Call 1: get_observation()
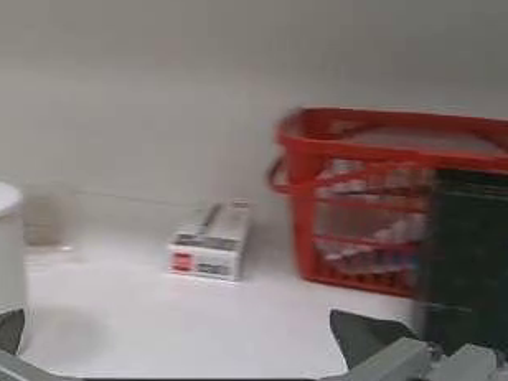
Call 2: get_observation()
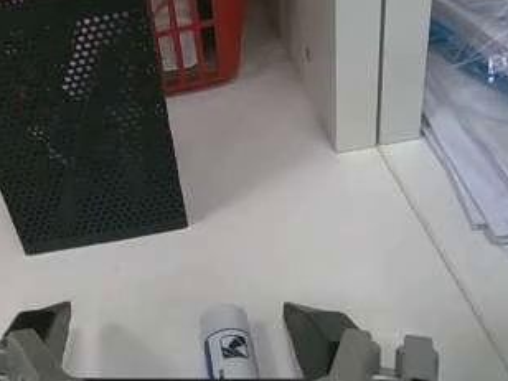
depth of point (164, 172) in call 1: 27.1 in
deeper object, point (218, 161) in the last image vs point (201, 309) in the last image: Point (218, 161) in the last image
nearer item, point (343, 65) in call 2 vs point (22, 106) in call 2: Point (22, 106) in call 2
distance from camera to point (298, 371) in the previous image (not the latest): 15.4 in
